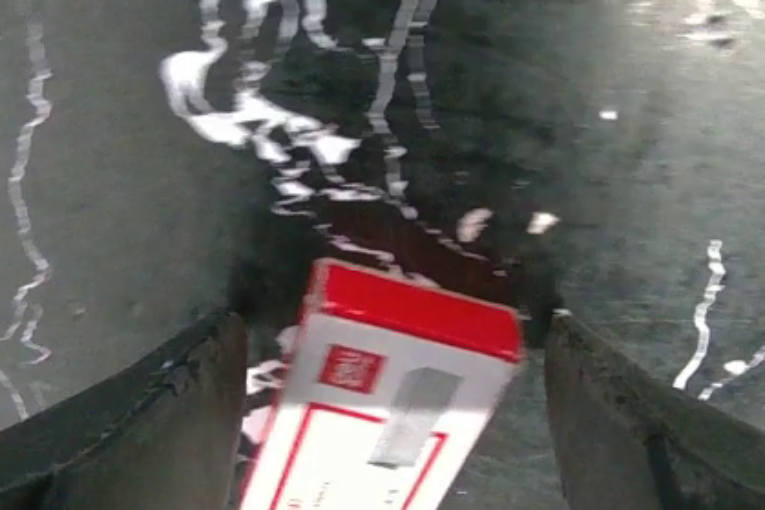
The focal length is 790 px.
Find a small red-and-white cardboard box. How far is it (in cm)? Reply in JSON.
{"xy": [406, 353], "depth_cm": 13.2}
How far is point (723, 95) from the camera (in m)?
0.121
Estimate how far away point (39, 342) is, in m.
0.156
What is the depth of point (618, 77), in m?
0.120
